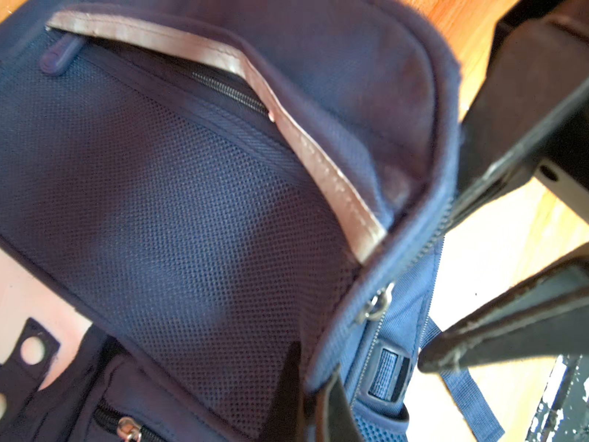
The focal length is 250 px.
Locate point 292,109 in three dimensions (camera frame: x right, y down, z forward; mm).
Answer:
(0, -31, 74)

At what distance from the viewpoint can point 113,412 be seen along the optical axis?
13.6 cm

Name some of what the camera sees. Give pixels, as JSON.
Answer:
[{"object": "zip pull ring", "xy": [374, 304]}]

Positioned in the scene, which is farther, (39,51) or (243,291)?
(39,51)

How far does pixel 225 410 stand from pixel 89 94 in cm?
15.7

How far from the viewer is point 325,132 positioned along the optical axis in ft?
0.222

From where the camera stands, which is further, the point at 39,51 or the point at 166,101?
the point at 39,51

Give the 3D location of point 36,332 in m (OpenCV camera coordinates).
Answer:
(-0.129, 0.052, 0.134)

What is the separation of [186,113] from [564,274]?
153 millimetres

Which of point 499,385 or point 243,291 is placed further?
point 499,385

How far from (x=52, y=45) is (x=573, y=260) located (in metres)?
0.251

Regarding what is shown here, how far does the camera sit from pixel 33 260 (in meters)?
0.125

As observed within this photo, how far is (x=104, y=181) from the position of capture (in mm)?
122

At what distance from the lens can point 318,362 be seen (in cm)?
6.7

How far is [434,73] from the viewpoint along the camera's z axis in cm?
5.8

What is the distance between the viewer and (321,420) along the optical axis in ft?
0.202

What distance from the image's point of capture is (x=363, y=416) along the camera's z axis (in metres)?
0.145

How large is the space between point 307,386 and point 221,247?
60 millimetres
